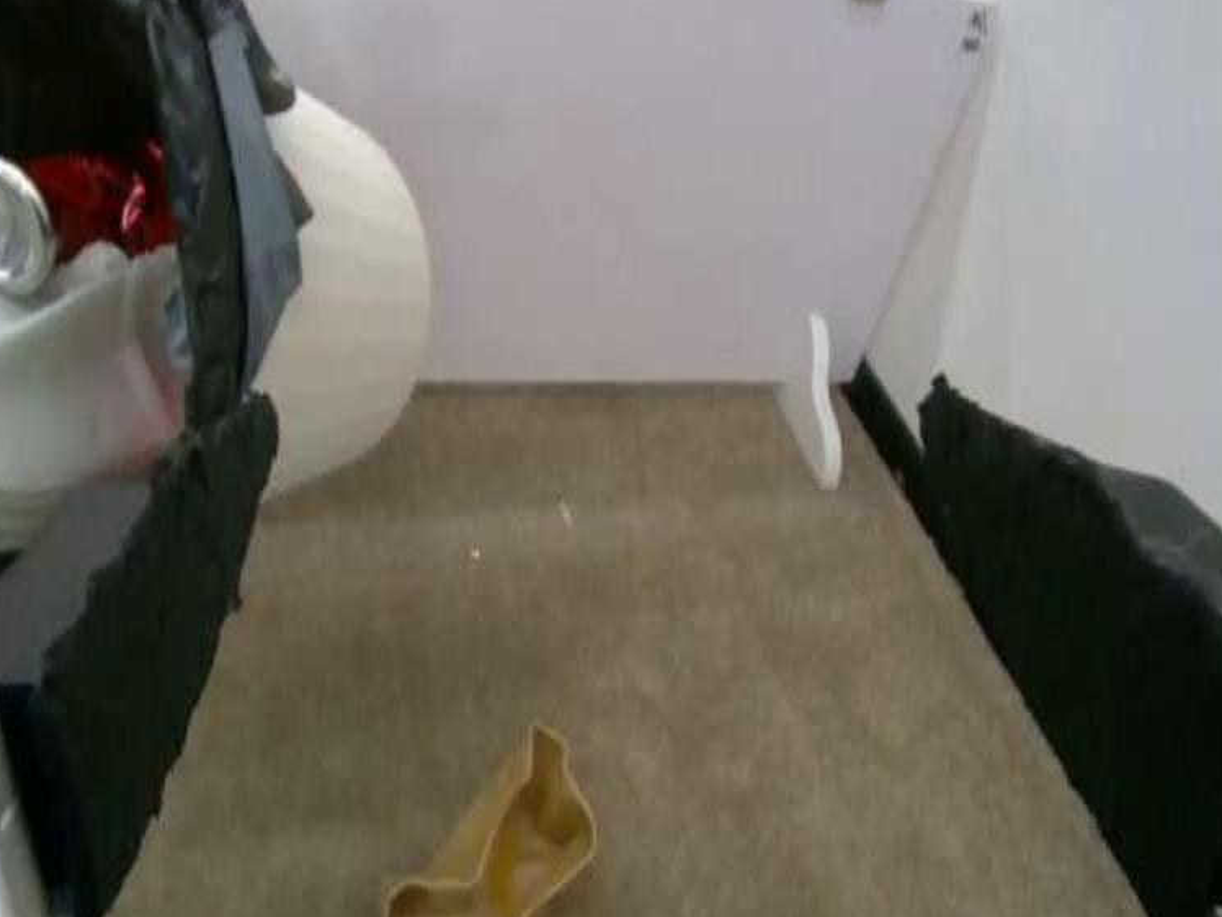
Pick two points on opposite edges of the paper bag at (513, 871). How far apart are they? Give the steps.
Physical span ≈ 9.3 cm
Edges: (458, 823), (550, 903)
Apparent span = sqrt((550 - 458)^2 + (903 - 823)^2) = 122 px
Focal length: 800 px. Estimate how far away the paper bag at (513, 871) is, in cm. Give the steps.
Distance = focal length * physical span / apparent span = 800 * 9.3 / 122 = 61.0 cm
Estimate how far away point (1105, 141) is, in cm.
71.5
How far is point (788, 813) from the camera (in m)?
0.70
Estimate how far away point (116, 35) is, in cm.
36.4
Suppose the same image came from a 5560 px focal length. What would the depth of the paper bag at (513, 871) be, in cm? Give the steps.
Distance = focal length * physical span / apparent span = 5560 * 9.3 / 122 = 423.8 cm
